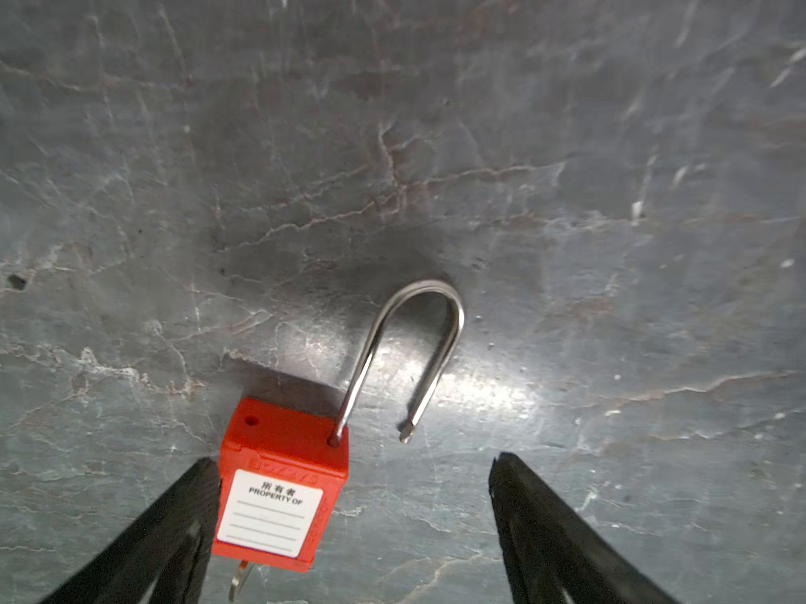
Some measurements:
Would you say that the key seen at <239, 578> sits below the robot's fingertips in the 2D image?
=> Yes.
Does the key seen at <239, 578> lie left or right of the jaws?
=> left
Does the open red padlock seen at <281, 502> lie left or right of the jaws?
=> left
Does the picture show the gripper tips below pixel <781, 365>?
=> Yes.
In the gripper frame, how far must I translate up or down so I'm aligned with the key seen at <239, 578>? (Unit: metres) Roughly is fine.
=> 0.08 down
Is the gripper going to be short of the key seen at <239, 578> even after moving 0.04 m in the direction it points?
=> No.
